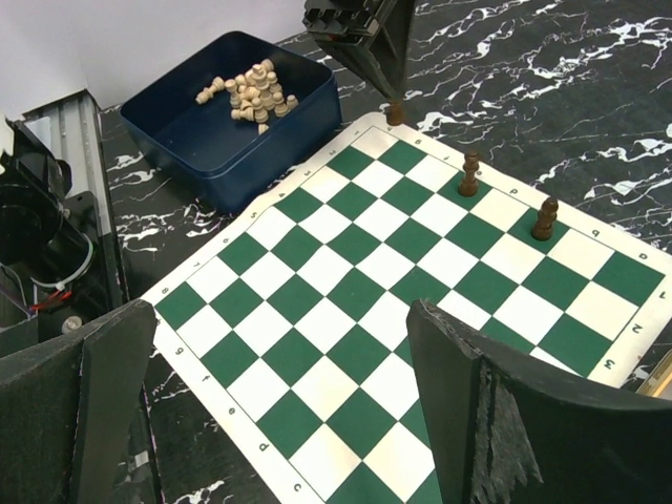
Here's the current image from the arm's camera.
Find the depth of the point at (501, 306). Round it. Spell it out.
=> Thirty-six centimetres.
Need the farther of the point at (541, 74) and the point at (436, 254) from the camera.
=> The point at (541, 74).
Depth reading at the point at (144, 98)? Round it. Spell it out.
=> Fifty-one centimetres.
